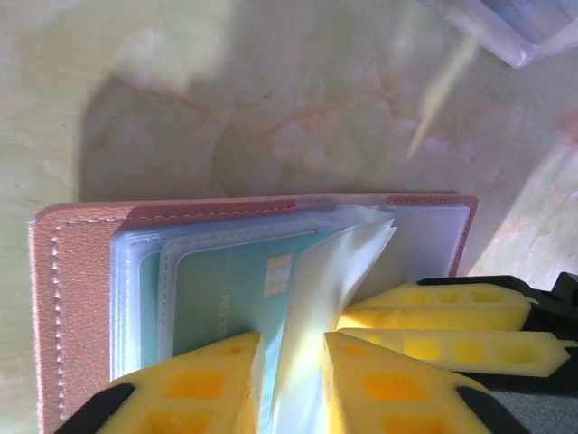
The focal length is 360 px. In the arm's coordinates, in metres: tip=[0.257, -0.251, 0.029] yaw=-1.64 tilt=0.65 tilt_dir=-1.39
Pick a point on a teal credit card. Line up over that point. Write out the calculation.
Teal credit card: pixel (226, 293)
Where the gripper would land: (281, 317)
Offset right in the image ≈ -0.017 m
Offset up in the image ≈ 0.016 m
Image right, in the arm's axes = (cos(yaw), sin(yaw)) = (cos(-1.64), sin(-1.64)) = (-0.069, -0.998)
Image up, in the arm's axes = (-sin(yaw), cos(yaw)) = (0.998, -0.069)
Move = offset right × image right + offset up × image up = -0.017 × (-0.069, -0.998) + 0.016 × (0.998, -0.069) = (0.017, 0.016) m
Goal = tip + move = (0.257, -0.251) + (0.017, 0.016) = (0.274, -0.235) m
Length of the move = √(0.017² + 0.016²) = 0.023 m
Lined up already (within 0.02 m)? 0.023 ≥ 0.02, so no
